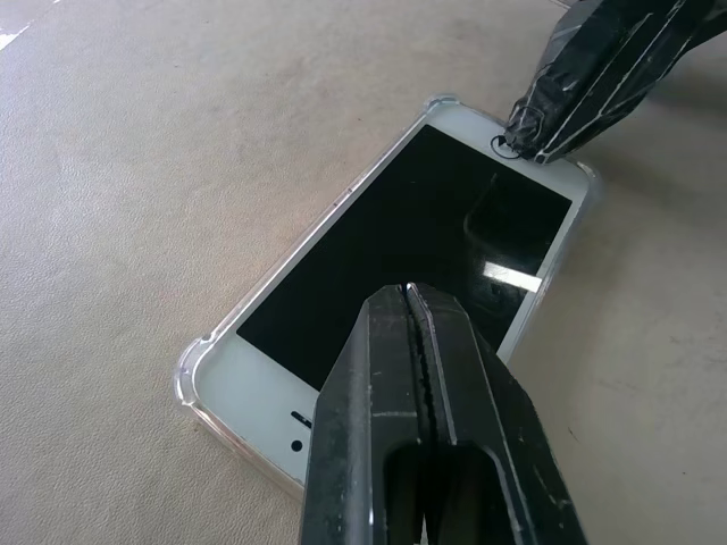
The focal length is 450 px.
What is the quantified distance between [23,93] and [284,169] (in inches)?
3.35

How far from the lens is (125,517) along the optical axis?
0.086 metres

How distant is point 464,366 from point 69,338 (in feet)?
0.296

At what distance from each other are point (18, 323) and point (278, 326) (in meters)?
0.060

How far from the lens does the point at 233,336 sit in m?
0.102

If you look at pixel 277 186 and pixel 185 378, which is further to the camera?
pixel 277 186

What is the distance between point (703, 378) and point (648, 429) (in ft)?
0.077

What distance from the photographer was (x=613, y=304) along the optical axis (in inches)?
4.81

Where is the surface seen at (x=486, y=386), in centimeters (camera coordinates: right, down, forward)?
(1.7, 1.6, 6.2)

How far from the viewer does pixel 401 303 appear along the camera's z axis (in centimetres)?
7.7

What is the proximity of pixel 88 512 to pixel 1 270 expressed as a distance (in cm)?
6.2

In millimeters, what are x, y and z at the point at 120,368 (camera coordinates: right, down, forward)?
(-55, 21, 100)

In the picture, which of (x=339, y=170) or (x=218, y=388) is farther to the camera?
(x=339, y=170)

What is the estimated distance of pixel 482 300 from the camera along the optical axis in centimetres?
12.1

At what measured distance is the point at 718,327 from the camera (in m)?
0.122

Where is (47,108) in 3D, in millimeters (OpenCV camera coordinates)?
(-96, -50, 134)

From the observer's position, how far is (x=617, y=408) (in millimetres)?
108

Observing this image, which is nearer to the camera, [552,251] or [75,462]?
[75,462]

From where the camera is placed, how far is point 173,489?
8.9 cm

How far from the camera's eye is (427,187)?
0.126 meters

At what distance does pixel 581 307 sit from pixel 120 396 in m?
0.116
